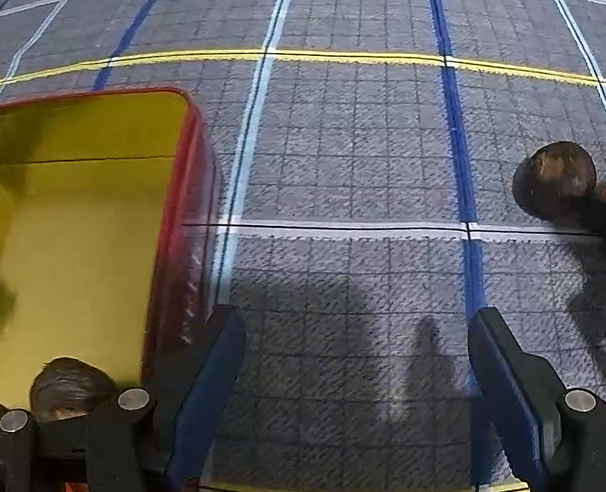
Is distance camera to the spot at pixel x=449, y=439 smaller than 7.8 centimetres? nope
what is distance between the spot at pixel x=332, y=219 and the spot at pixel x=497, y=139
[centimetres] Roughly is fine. roughly 9 centimetres
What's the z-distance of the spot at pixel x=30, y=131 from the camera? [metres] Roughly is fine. roughly 0.19 metres
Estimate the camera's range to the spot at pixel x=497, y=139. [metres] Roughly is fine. roughly 0.20 metres
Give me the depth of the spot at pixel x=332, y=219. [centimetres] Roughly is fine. roughly 19 centimetres
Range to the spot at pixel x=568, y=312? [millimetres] roughly 156 millimetres
